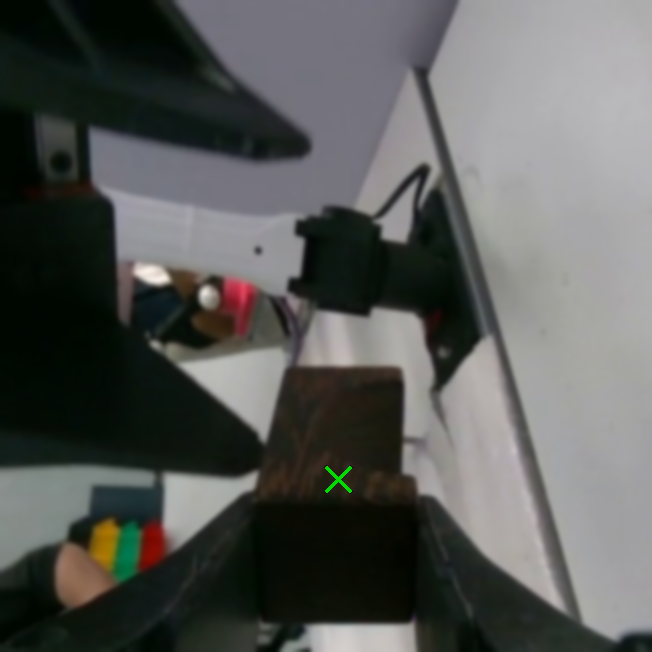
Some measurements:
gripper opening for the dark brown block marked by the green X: 2.9 cm.
